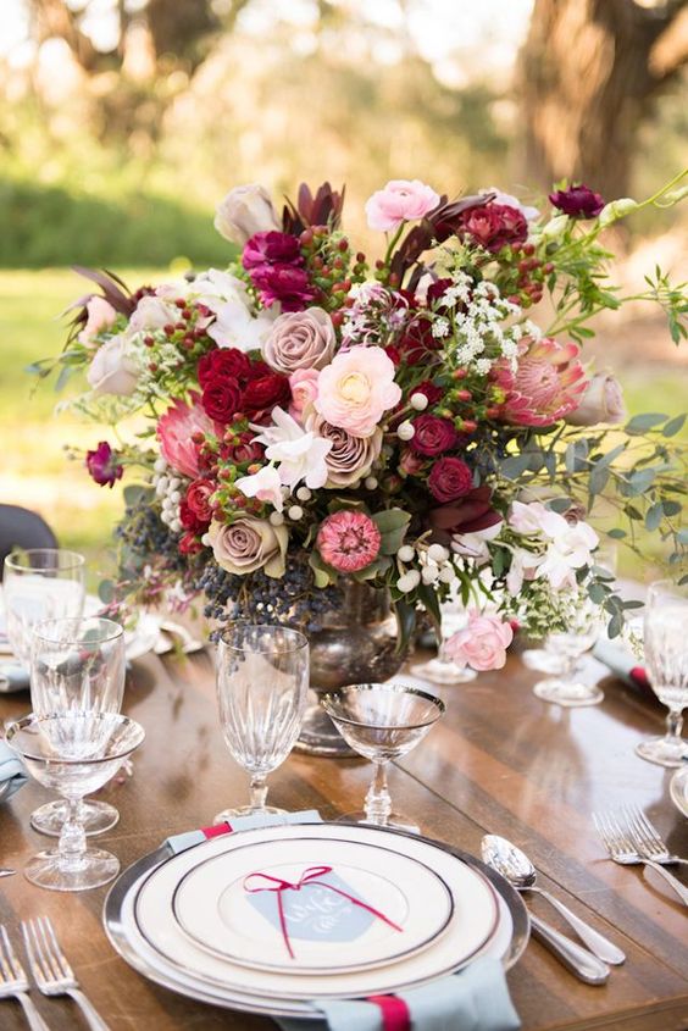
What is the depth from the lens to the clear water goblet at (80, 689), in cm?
174.5
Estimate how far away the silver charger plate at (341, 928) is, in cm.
155.9
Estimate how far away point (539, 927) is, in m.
1.58
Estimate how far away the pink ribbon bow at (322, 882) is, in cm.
160.7
